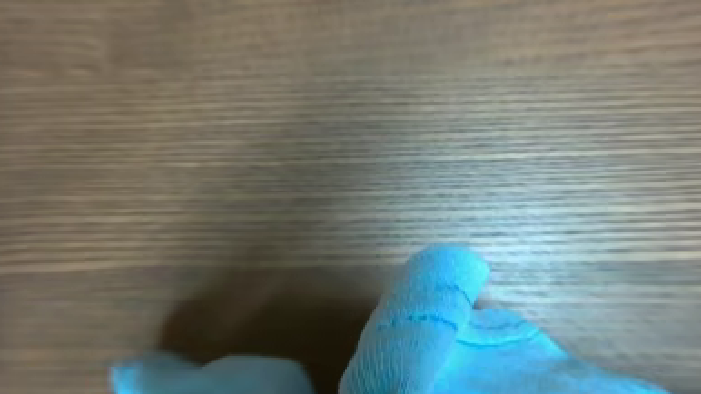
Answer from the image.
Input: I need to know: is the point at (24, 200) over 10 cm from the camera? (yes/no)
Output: yes
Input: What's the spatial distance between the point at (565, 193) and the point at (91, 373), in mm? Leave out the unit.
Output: 205
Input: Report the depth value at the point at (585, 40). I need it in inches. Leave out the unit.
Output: 9.6
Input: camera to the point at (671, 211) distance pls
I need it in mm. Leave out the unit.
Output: 233
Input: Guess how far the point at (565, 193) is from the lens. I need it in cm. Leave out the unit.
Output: 23.6
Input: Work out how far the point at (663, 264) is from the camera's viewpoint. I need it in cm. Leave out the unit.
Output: 23.0
